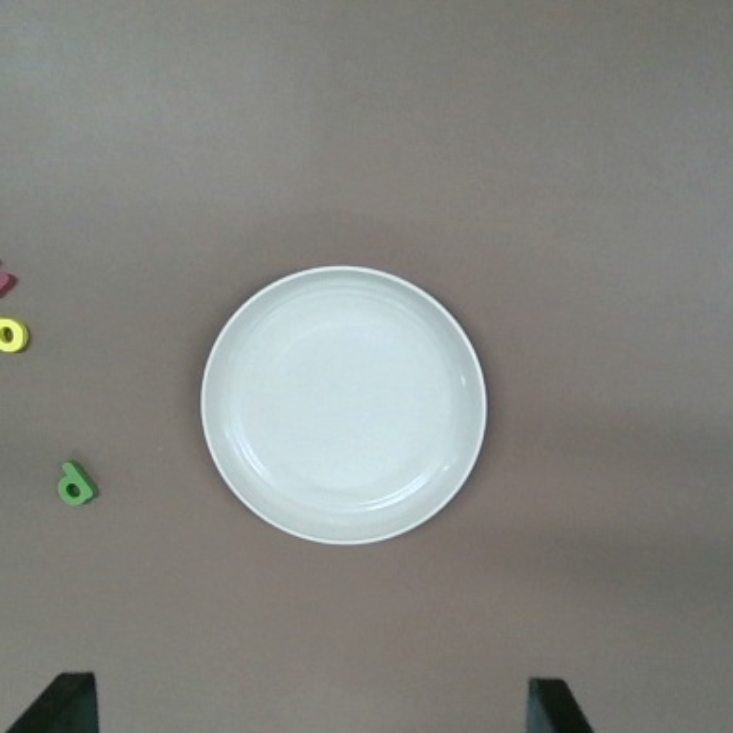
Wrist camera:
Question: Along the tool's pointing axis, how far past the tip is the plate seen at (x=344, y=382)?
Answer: About 36.9 centimeters along the axis.

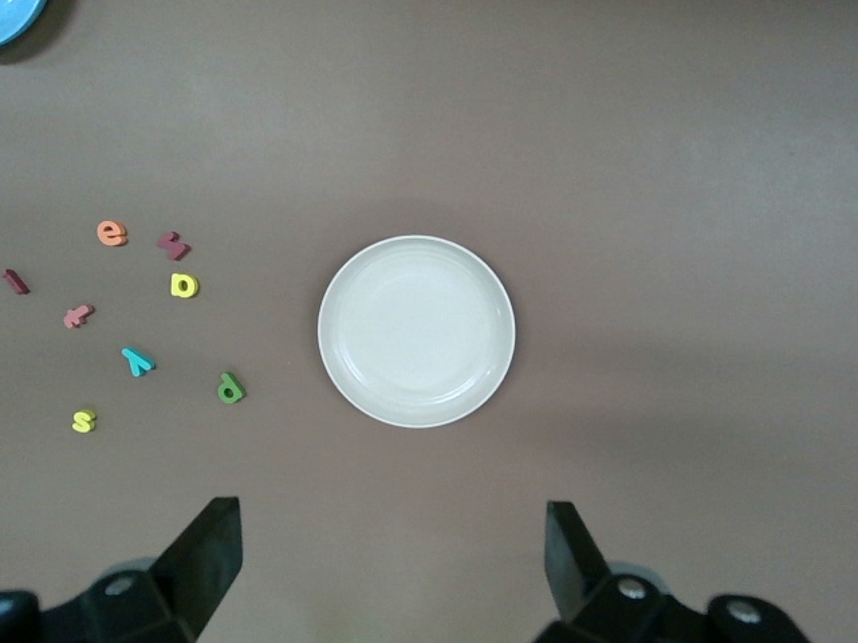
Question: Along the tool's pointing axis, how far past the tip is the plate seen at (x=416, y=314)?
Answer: About 38.0 centimeters along the axis.

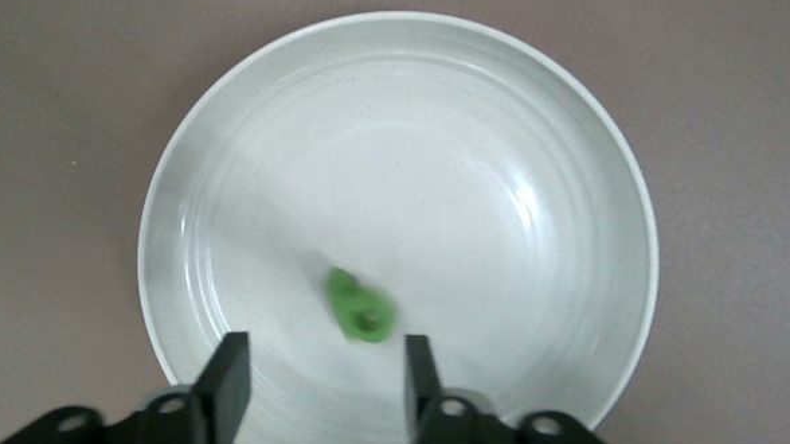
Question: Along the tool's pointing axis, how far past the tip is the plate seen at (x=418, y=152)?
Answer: About 5.6 centimeters along the axis.

